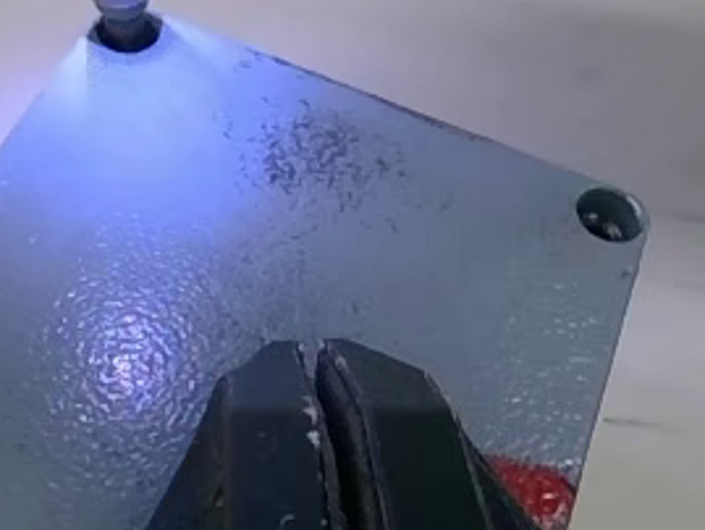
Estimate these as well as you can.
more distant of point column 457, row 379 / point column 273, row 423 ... point column 457, row 379
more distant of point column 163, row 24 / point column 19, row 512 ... point column 163, row 24
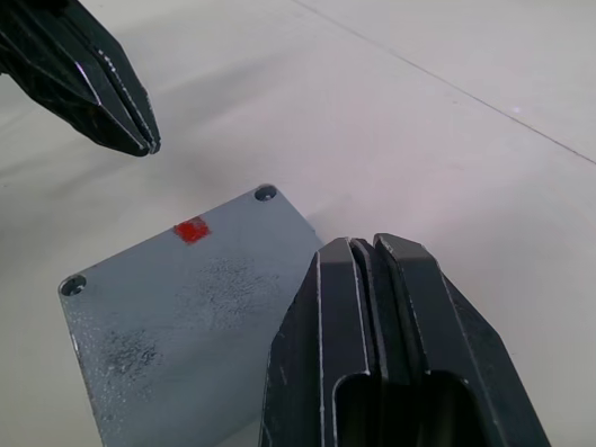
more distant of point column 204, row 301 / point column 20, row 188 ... point column 20, row 188
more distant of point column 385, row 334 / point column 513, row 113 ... point column 513, row 113
